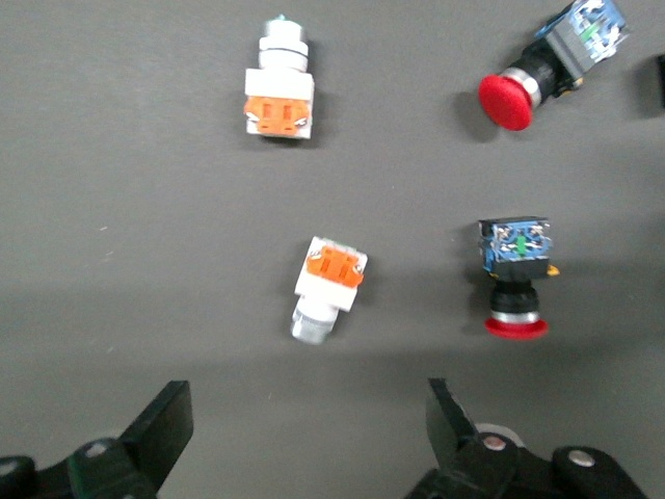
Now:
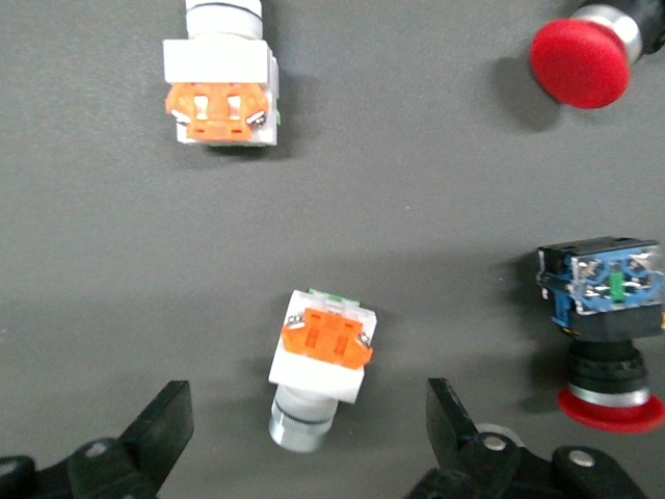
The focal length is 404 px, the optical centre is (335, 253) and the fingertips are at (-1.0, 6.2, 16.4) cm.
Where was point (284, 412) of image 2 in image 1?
[302, 314]
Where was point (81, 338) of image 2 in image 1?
[160, 261]
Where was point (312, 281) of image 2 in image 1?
[325, 232]
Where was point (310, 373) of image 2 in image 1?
[322, 288]
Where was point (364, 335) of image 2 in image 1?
[359, 266]
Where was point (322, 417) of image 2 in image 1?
[328, 320]
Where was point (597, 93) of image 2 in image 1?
[515, 122]
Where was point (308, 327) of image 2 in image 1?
[323, 258]
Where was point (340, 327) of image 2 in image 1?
[343, 260]
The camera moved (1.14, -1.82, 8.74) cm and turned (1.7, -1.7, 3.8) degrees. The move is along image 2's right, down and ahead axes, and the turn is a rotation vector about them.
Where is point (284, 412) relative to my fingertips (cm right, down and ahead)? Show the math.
In image 1: (302, 314)
Lens distortion: small
Corrected for the turn = (302, 314) rotated by (-1.7, 1.7, -3.8) degrees = (318, 328)
Parallax in y = 328 - 412 = -84 px
Pixels from centre = 328 - 253 = 75 px
Depth = (focal length × move down - pixels from centre × move ahead) / parallax = (404 × (-1.82) - 75 × 8.74) / (-84) = (-735.28 - 655.5) / (-84) = -1390.78 / (-84) = 16.6 cm
Right of the camera = (x - centre x) × depth / focal length = (284 - 335) × 16.6 / 404 = -2.1 cm
Down from the camera = (y - centre y) × depth / focal length = (412 - 253) × 16.6 / 404 = 6.5 cm
From the fingertips = (right, down, depth) - fingertips = (-2.1, 6.5, 16.6) - (-1.0, 6.2, 16.4) = (-1.1, 0.3, 0.2) cm
If I closed now, would that point be between the fingertips? yes
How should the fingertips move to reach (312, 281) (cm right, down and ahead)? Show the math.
In image 1: (325, 232)
Lens distortion: small
Corrected for the turn = (325, 232) rotated by (-1.7, 1.7, -3.8) degrees = (336, 244)
Parallax in y = 244 - 281 = -37 px
Pixels from centre = 244 - 253 = -9 px
Depth = (focal length × move down - pixels from centre × move ahead) / parallax = (404 × (-1.82) - (-9) × 8.74) / (-37) = (-735.28 - (-78.66)) / (-37) = -656.62 / (-37) = 17.7 cm
Right of the camera = (x - centre x) × depth / focal length = (312 - 335) × 17.7 / 404 = -1.0 cm
Down from the camera = (y - centre y) × depth / focal length = (281 - 253) × 17.7 / 404 = 1.2 cm
From the fingertips = (right, down, depth) - fingertips = (-1.0, 1.2, 17.7) - (-1.0, 6.2, 16.4) = (0.0, -5.0, 1.3) cm
If I closed now, would that point be between the fingertips? no
